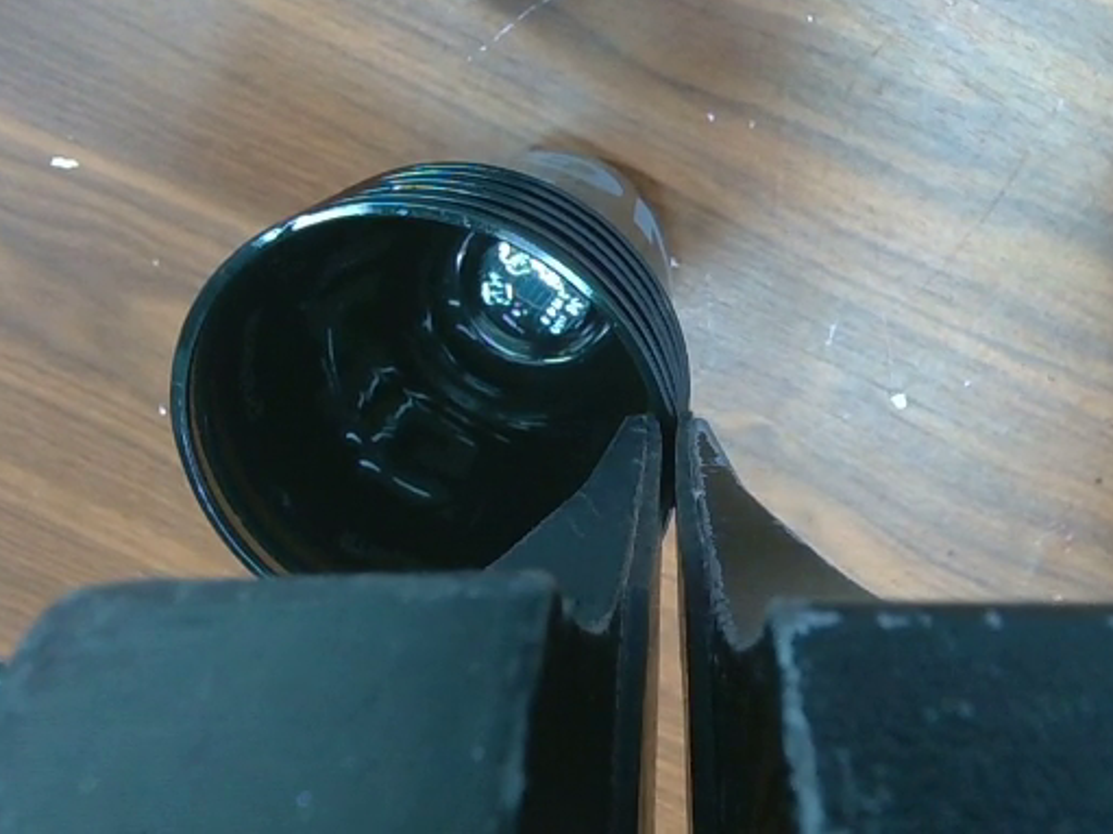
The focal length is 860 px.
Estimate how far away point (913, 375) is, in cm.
26.6
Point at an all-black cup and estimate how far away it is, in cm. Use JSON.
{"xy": [410, 366], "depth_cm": 19.8}
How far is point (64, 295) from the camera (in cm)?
28.9
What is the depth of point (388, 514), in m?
0.182
